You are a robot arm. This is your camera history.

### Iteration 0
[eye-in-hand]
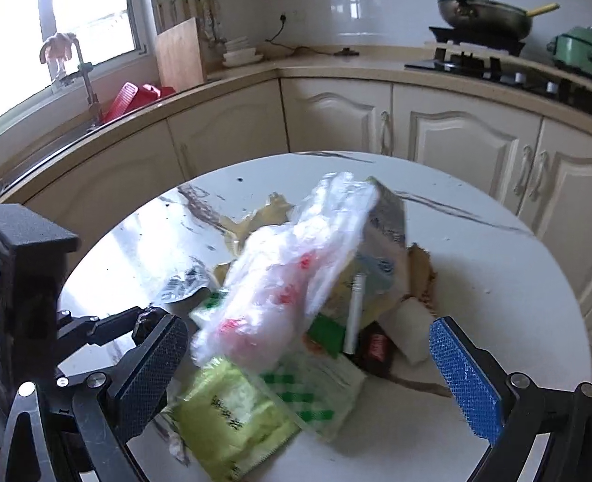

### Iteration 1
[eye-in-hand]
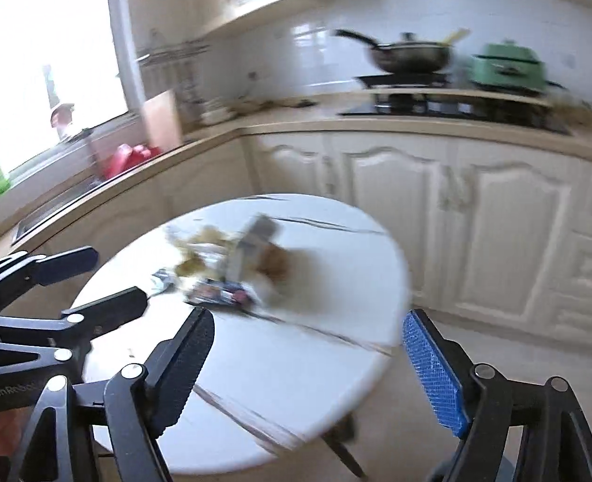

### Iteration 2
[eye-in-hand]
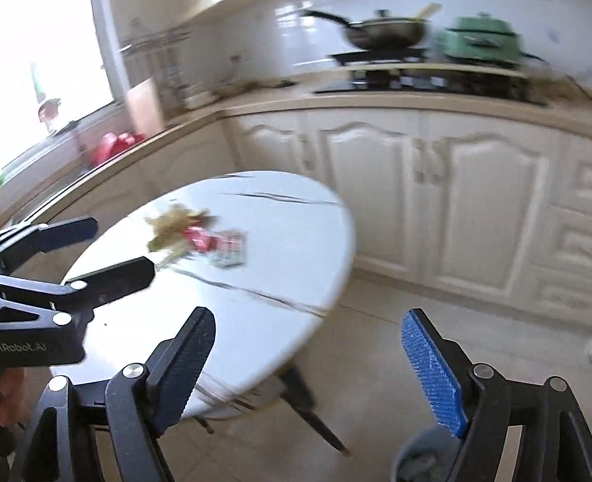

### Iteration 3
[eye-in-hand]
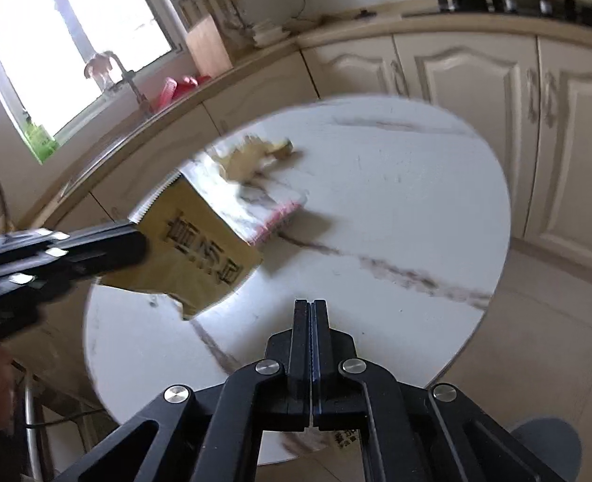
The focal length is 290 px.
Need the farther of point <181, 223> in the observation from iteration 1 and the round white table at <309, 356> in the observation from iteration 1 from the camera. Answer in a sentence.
Point <181, 223> in the observation from iteration 1 is the more distant one.
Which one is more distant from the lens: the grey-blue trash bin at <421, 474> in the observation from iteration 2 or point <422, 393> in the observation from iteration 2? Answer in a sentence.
The farther one is point <422, 393> in the observation from iteration 2.
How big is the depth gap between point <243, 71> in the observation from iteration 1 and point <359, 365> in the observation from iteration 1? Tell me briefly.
by 53.3 inches
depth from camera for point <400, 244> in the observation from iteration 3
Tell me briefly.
Around 7.3 inches.
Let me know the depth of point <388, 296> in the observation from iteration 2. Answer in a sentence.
Point <388, 296> in the observation from iteration 2 sits about 44.7 inches away.
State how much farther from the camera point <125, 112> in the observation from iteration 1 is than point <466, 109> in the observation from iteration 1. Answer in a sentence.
I'd say 24.2 inches.
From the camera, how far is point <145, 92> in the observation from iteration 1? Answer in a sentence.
The depth is 48.0 inches.
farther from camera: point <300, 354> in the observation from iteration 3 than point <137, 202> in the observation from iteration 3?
No
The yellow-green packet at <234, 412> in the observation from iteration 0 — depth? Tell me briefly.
6.0 inches from the camera.
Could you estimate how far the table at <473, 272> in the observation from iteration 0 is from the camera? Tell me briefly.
Maybe 8.6 inches.
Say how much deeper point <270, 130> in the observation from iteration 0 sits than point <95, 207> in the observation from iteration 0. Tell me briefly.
14.7 inches.
